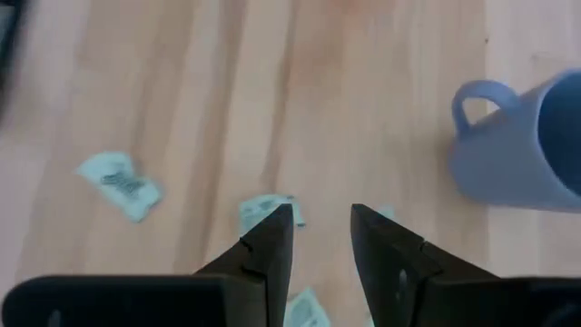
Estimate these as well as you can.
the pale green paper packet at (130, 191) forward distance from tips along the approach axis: 11.3 cm
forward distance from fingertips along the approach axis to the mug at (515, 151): 7.5 cm
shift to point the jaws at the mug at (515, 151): right: 12.6 cm, up: 0.1 cm
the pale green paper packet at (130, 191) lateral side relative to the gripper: left
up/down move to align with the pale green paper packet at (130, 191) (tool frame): down: 4.4 cm
